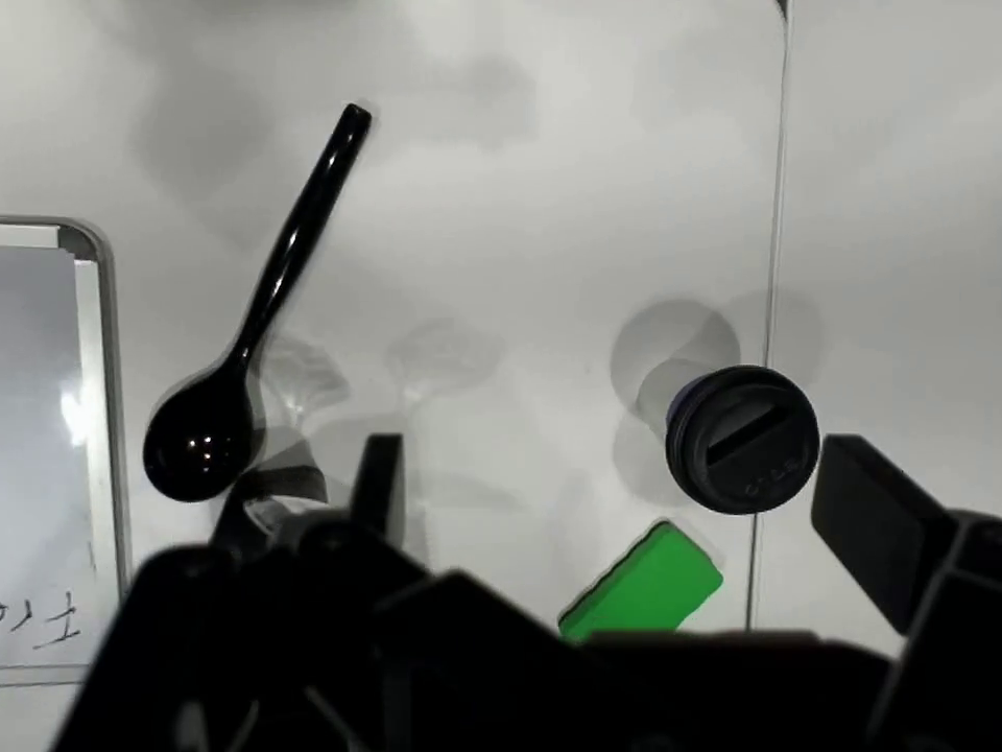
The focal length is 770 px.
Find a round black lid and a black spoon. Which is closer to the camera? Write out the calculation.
Round black lid: pixel (743, 431), depth ≈ 38.4 cm
Black spoon: pixel (200, 431), depth ≈ 43.4 cm
Comparison: 38.4 < 43.4
Closer to the camera: round black lid
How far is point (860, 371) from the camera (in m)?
0.499
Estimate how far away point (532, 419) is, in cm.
47.9
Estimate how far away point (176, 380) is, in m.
0.448
